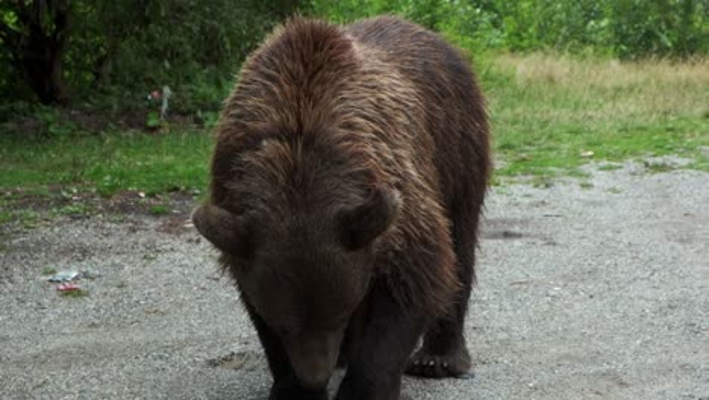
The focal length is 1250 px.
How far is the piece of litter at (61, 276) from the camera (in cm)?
843.0
